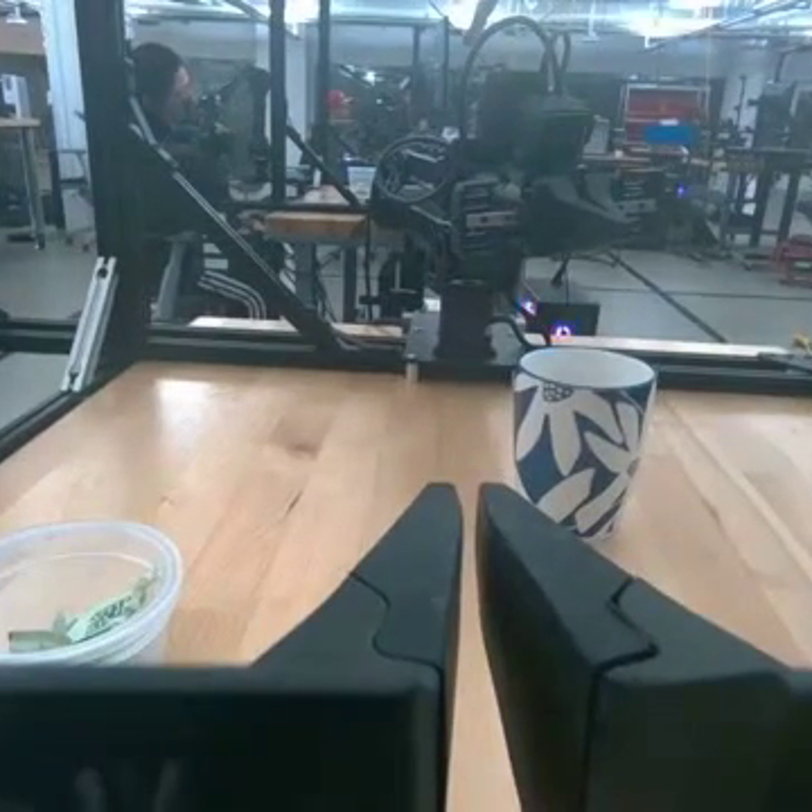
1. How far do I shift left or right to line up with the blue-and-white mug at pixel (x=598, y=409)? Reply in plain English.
To line the gripper up with the blue-and-white mug at pixel (x=598, y=409), it needs to move 10.7 cm to the right.
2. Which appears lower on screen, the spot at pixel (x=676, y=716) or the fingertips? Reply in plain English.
In the 2D image, the spot at pixel (x=676, y=716) appears lower than the fingertips.
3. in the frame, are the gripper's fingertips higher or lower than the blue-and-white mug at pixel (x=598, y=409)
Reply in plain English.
The gripper's fingertips are lower in the frame.
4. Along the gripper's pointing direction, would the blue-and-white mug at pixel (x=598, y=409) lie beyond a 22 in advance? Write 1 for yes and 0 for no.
0
